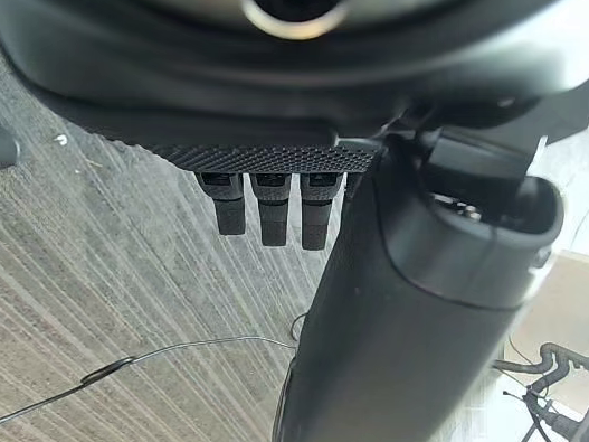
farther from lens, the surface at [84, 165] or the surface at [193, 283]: surface at [193, 283]
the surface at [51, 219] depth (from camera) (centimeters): 57.1
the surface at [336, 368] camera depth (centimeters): 6.3
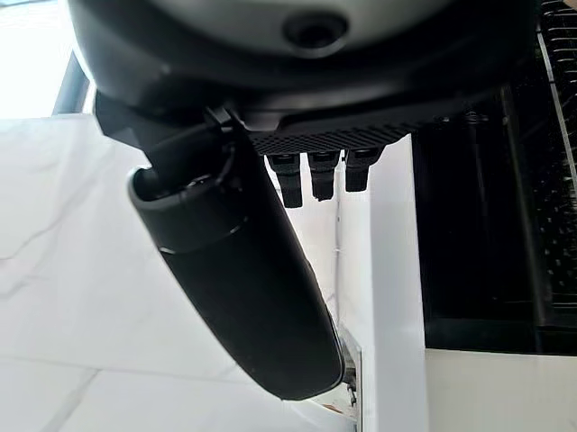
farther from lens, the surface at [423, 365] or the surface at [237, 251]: surface at [423, 365]
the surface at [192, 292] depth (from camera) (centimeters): 7.1
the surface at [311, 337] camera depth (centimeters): 8.7
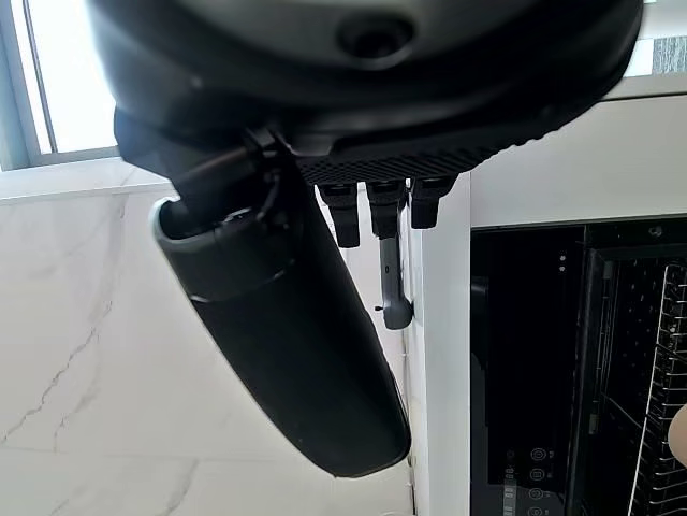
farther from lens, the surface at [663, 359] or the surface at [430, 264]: surface at [663, 359]
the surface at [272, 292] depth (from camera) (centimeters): 6.3
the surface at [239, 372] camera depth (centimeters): 7.3
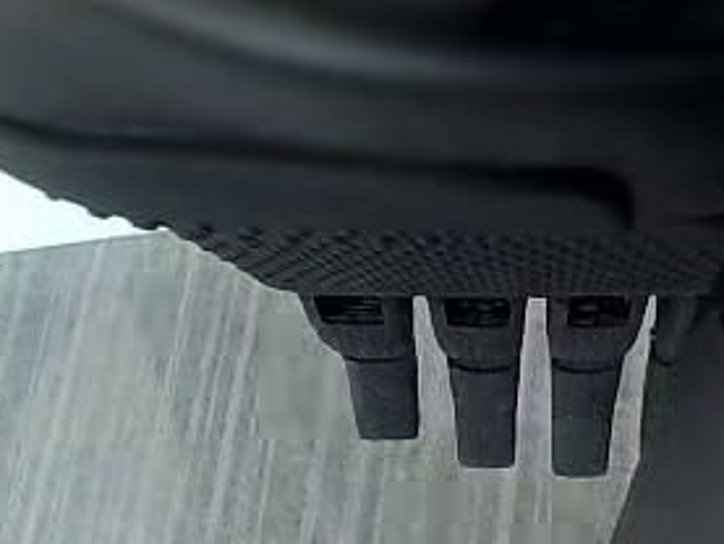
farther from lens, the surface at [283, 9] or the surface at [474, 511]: surface at [474, 511]
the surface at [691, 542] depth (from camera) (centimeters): 5.8
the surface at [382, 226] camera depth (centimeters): 7.4
